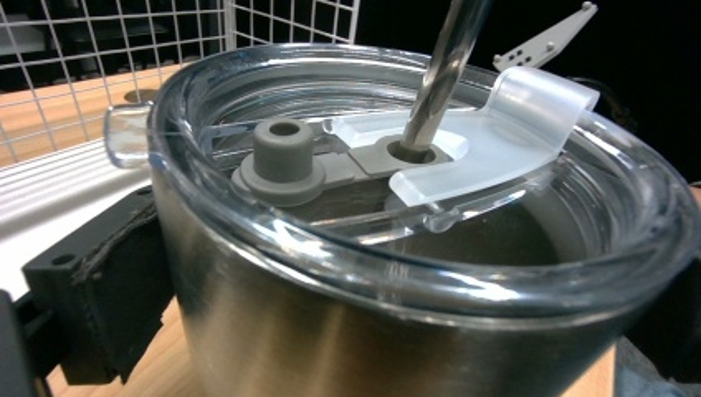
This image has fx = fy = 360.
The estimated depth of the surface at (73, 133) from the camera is 0.338 m.
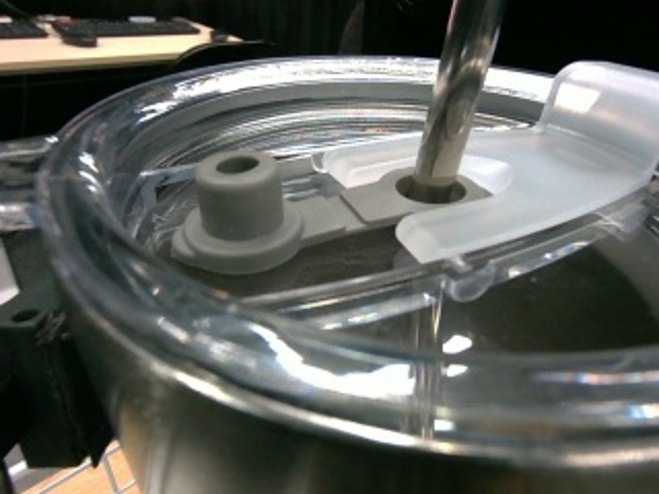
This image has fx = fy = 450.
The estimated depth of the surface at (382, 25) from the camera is 1.218 m.
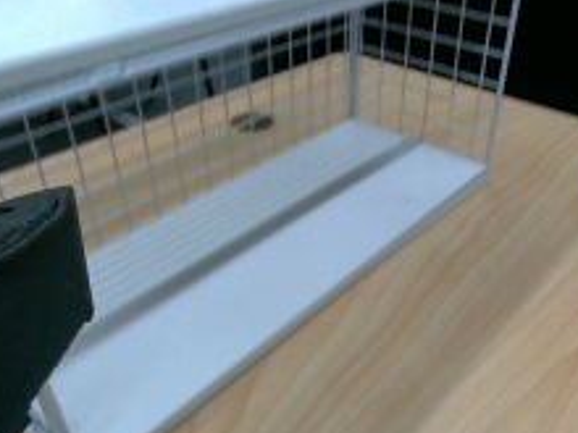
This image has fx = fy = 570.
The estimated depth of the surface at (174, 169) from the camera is 0.528 m.
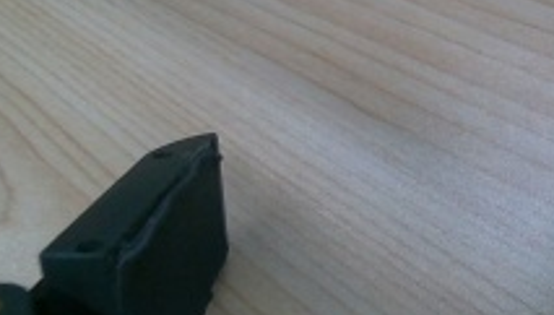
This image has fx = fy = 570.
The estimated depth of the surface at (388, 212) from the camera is 0.106 m.
